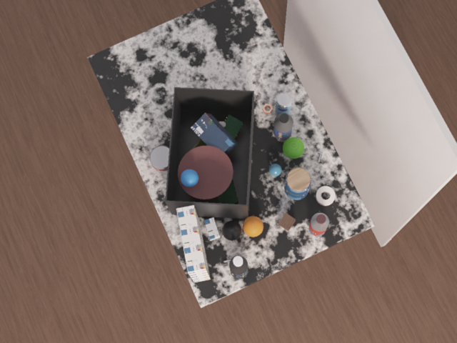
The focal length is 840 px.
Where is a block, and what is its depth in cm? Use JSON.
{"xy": [286, 221], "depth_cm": 280.8}
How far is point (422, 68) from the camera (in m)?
3.922
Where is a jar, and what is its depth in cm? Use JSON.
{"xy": [297, 184], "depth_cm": 273.6}
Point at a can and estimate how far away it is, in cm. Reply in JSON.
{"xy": [160, 158], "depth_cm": 287.8}
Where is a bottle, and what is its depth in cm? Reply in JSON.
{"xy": [283, 126], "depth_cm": 279.0}
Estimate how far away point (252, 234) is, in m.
2.795
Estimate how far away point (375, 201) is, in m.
3.432
